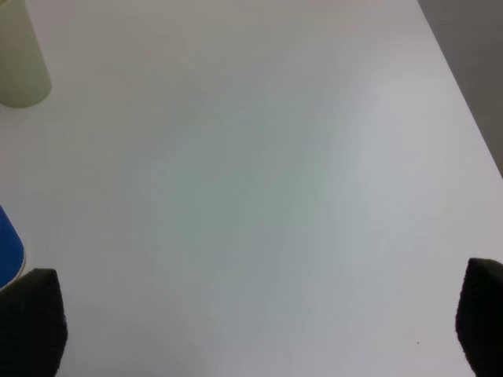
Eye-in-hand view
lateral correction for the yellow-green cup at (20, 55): left
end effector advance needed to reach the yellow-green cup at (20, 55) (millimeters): 314
